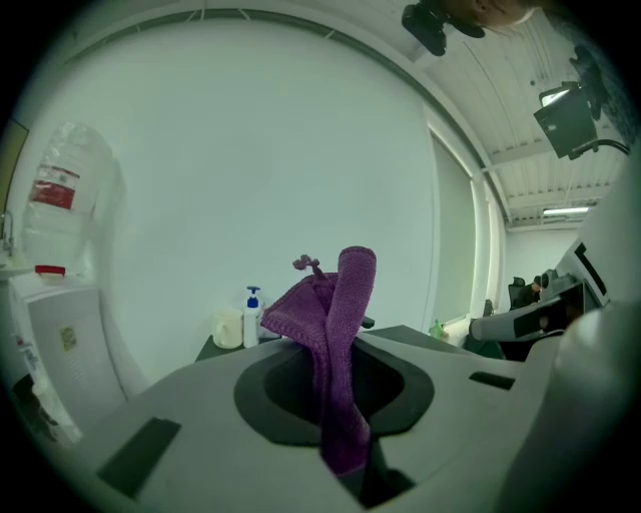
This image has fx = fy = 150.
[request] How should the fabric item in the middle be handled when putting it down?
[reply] Lower it gently and let go only once it rests on the surface, so it doesn't slip or bunch up.
[request] Work out how far the purple cloth at pixel 342,322 is from the camera's viewpoint. Round it. Don't use digits.
[reply] nine centimetres
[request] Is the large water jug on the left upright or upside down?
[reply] Upside down on the dispenser
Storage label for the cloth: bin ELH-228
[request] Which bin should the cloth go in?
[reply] The cloth should go in bin ELH-228.
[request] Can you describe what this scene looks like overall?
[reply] The view is a wide, round fisheye image of a room with a plain pale wall and a white ceiling with beams. A cloth hangs in the middle, held at the gripper, with a pump bottle on a surface behind it. A large clear water jug sits on a white dispenser at the left, and equipment is visible at the right.
